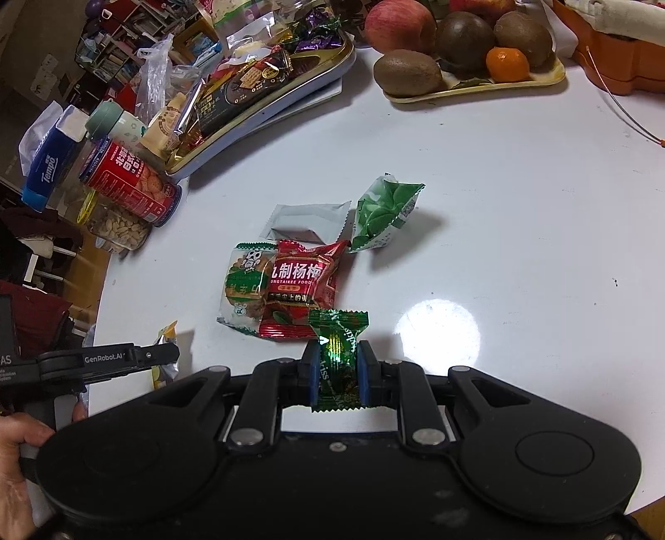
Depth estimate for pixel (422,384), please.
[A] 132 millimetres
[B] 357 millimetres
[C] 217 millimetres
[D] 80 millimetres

D

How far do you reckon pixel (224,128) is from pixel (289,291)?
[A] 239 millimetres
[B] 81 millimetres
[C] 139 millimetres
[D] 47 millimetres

A

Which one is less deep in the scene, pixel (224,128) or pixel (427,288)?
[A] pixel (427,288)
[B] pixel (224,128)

A

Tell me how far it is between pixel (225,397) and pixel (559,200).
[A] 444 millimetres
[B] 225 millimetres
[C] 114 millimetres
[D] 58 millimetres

B

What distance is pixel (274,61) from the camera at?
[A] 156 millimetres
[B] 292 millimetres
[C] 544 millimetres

B

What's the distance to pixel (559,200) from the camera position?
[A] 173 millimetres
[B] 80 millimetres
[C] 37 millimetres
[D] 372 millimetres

A

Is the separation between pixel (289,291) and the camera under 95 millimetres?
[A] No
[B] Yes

A

